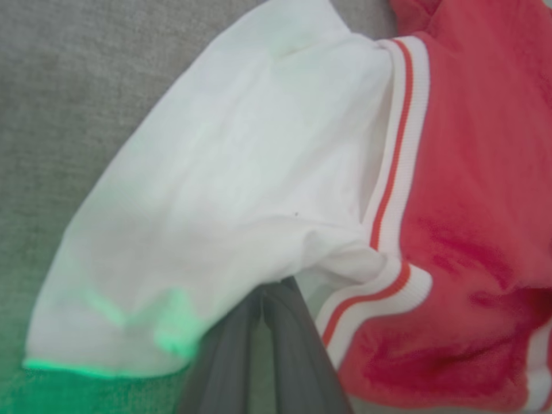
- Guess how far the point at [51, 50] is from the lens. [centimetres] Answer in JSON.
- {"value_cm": 7}
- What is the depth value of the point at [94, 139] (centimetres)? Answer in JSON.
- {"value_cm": 7}
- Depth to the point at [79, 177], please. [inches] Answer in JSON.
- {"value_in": 3}
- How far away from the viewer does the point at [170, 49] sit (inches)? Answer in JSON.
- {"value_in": 3}
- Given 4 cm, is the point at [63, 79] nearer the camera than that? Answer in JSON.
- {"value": false}
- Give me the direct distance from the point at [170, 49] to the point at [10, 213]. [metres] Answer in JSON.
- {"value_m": 0.06}
